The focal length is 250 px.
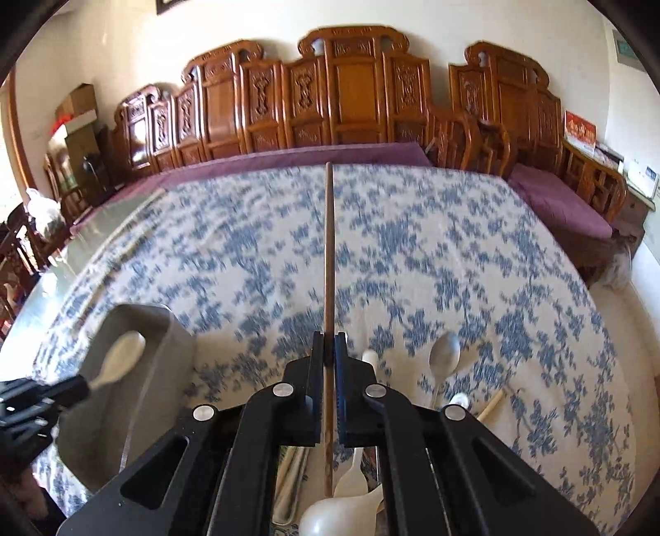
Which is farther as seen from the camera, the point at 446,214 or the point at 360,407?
the point at 446,214

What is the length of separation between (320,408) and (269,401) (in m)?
0.017

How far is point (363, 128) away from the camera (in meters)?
1.035

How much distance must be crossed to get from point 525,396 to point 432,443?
19.7 cm

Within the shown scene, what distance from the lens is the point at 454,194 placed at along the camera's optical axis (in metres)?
0.443

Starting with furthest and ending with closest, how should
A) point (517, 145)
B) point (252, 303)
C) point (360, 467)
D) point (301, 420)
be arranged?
1. point (517, 145)
2. point (252, 303)
3. point (360, 467)
4. point (301, 420)

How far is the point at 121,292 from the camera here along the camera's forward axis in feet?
1.047

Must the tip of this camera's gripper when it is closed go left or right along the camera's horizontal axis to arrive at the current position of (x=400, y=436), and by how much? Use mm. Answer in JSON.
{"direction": "right", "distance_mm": 18}

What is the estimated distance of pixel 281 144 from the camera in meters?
1.128

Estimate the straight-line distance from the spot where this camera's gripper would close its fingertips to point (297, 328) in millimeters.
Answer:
130

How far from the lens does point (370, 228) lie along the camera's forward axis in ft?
1.216

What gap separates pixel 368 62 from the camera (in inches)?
33.50

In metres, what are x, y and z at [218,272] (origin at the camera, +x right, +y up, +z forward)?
(-0.152, 0.008, 0.329)

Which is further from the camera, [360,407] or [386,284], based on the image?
[386,284]

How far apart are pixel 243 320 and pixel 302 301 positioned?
0.231 feet

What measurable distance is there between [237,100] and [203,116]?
0.751 feet

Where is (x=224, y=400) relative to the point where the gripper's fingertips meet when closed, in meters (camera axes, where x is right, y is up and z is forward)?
(-0.097, -0.077, 0.072)

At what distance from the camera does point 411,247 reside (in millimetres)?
333

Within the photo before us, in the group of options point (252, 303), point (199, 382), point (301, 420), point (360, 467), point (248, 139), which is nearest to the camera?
point (301, 420)

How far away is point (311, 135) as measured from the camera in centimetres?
108.7

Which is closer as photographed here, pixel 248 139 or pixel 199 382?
pixel 199 382

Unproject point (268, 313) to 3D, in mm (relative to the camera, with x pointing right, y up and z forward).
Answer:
(-66, -39, 272)

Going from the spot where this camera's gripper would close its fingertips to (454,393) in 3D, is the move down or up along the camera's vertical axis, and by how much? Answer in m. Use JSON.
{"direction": "down", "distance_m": 0.066}

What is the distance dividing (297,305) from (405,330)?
0.390 feet

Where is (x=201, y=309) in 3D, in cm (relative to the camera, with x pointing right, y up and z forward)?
(-15.7, -3.8, 28.4)

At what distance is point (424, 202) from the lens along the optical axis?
420mm

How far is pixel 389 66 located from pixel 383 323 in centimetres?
120.5
